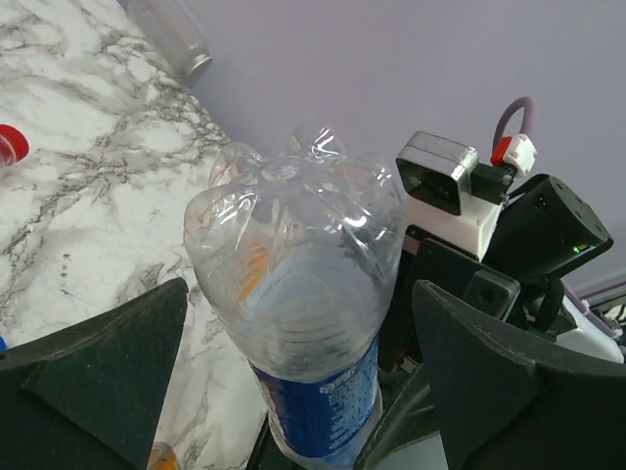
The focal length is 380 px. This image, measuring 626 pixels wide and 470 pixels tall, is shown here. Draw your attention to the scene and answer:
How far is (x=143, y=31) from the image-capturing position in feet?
1.966

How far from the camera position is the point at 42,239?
0.340m

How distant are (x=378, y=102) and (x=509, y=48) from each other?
0.196 m

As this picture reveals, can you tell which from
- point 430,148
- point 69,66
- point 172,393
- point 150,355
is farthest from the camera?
point 69,66

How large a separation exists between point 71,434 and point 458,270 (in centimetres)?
18.7

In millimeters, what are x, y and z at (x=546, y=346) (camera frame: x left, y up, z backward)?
(-51, -24, -84)

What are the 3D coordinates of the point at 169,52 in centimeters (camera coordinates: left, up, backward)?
(23.2, 29.7, -60.2)

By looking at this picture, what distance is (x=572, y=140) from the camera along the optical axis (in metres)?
0.569

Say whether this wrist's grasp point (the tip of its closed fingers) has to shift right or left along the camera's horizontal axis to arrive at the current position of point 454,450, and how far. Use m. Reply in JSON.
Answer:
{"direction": "right", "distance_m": 0.045}

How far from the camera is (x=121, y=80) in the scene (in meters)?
0.514

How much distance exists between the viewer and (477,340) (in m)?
0.090

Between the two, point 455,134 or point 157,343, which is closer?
point 157,343

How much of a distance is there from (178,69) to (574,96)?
1.965 ft

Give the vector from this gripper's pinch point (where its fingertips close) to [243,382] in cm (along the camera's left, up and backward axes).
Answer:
(7.8, -14.6, -29.3)

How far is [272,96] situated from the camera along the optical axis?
646 mm

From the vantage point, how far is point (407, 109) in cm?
60.6

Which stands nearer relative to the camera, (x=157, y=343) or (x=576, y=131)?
(x=157, y=343)

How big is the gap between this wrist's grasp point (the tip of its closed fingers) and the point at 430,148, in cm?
11.9

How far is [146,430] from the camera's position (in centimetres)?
11.5

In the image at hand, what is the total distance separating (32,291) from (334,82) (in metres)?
0.496

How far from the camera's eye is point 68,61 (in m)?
0.458

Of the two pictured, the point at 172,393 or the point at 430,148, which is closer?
the point at 430,148

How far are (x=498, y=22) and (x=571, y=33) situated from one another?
9.6 cm

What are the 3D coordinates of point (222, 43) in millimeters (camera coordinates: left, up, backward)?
(154, 321, -623)

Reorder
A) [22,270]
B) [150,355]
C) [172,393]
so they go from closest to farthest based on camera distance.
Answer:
1. [150,355]
2. [22,270]
3. [172,393]

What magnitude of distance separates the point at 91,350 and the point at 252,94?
629 millimetres

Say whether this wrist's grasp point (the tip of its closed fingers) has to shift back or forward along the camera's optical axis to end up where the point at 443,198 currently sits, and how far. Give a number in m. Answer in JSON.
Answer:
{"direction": "forward", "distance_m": 0.072}
